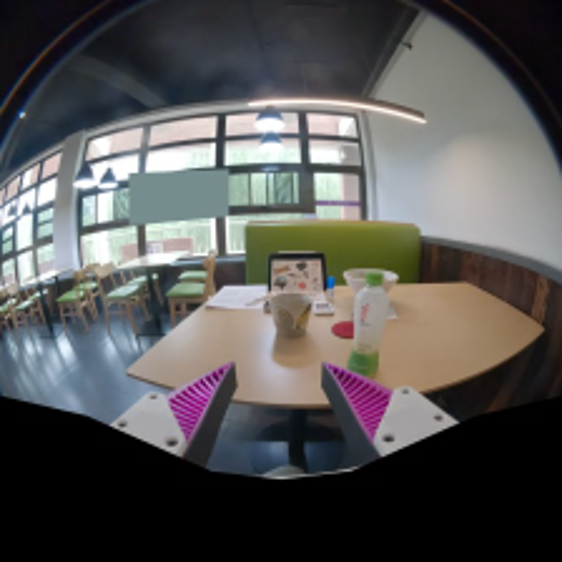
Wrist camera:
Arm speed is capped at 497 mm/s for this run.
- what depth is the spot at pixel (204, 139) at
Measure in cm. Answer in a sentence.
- The distance between the lens and the spot at pixel (204, 139) is 283cm.
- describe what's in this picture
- A two-fingered gripper with magenta ribbed pads faces a wooden table holding a bottle, a patterned cup, a bowl and some papers, with a green bench behind it and large windows and more seating to the left.
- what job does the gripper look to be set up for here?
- It looks set to pick up or move items on the table, though it isn't holding anything yet.
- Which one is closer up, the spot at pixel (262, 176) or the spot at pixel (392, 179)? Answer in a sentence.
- Between the spot at pixel (262, 176) and the spot at pixel (392, 179), the lens is nearest to the spot at pixel (392, 179).
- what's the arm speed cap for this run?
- 497 mm/s
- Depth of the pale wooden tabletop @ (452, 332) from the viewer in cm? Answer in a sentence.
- Seen from the camera, the pale wooden tabletop @ (452, 332) lies at a depth of 45cm.
